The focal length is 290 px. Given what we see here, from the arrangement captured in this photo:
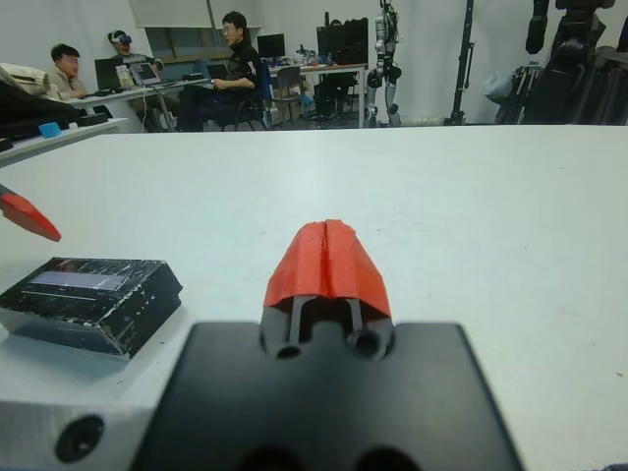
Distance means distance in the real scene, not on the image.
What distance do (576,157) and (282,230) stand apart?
0.369 meters

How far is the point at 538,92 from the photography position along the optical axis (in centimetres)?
136.5

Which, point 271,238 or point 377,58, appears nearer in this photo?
point 271,238

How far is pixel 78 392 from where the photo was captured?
15.0cm

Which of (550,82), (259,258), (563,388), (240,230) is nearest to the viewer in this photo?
(563,388)

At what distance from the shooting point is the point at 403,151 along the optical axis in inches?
17.22

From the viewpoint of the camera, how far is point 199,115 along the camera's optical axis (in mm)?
2236

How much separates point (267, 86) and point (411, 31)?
1.197 m

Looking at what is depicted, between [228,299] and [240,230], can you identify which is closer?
[228,299]

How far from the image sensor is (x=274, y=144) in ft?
1.831

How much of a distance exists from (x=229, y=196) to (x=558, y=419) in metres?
0.344

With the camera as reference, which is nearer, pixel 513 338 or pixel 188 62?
pixel 513 338

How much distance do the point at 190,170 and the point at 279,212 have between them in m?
0.237

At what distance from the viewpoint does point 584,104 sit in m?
1.684

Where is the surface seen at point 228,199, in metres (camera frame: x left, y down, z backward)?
(0.101, -0.043, -0.355)

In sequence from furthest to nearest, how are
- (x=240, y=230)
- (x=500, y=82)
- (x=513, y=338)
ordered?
1. (x=500, y=82)
2. (x=240, y=230)
3. (x=513, y=338)

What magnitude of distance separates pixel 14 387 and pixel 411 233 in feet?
0.909

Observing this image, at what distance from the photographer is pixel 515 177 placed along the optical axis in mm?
320

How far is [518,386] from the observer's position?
0.410ft

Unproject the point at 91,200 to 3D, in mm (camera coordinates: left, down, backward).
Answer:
(293, -46, -397)

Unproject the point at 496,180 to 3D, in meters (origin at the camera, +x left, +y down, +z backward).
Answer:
(-0.201, -0.060, -0.320)

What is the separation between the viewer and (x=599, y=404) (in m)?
0.114

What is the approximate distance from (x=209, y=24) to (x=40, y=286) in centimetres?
397.0
